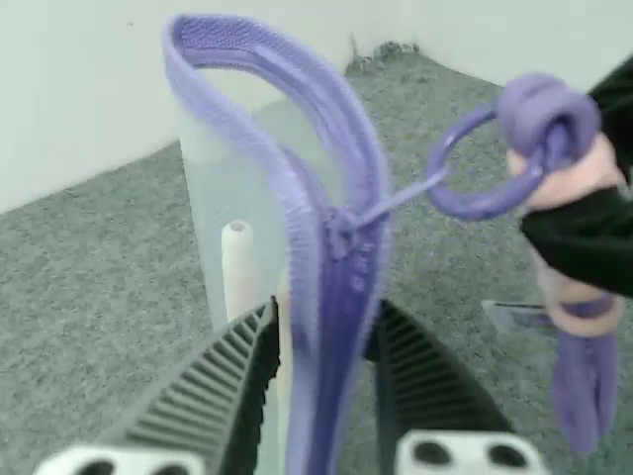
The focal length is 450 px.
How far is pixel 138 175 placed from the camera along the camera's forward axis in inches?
17.86

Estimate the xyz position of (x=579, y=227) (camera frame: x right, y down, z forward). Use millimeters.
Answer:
(46, -2, 78)

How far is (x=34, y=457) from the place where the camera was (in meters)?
0.248

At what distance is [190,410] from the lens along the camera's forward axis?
0.281 ft

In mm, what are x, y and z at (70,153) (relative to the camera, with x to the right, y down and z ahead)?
(-233, -79, 428)

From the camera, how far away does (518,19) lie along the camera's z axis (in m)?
0.565

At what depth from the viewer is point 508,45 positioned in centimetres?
59.0

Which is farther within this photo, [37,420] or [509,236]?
[509,236]

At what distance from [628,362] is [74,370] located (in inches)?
14.41

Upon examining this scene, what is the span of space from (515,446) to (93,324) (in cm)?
31.1

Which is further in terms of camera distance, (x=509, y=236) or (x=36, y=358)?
(x=509, y=236)

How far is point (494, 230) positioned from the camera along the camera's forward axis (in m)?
0.396

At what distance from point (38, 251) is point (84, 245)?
0.118 ft

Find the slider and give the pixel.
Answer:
(341, 237)

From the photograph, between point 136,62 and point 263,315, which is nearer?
point 263,315

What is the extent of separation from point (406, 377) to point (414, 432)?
16 millimetres

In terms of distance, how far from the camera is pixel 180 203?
419mm

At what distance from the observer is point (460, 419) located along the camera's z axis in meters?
0.081

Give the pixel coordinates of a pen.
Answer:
[234, 239]
